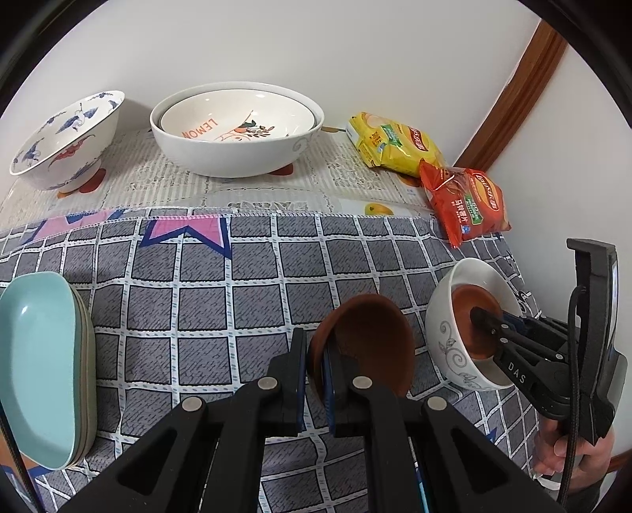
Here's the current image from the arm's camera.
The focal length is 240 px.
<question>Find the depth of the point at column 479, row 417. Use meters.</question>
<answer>0.169 meters.</answer>
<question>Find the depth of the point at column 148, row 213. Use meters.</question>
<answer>0.177 meters.</answer>
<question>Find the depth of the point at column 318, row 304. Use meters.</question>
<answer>0.193 meters.</answer>
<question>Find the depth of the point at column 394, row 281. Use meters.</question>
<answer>0.225 meters.</answer>
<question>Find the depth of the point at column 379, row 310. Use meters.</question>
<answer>0.128 meters.</answer>
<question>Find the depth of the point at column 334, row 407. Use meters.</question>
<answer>0.069 meters.</answer>
